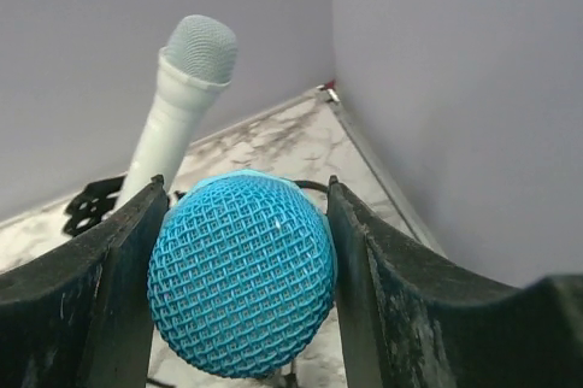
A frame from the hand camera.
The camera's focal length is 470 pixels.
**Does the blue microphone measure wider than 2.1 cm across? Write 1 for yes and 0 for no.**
1

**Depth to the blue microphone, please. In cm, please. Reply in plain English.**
That's 11.3 cm.

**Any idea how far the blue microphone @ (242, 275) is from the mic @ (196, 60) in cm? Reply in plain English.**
My estimate is 19.8 cm.

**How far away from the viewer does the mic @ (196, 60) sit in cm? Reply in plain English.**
Approximately 29.1 cm.

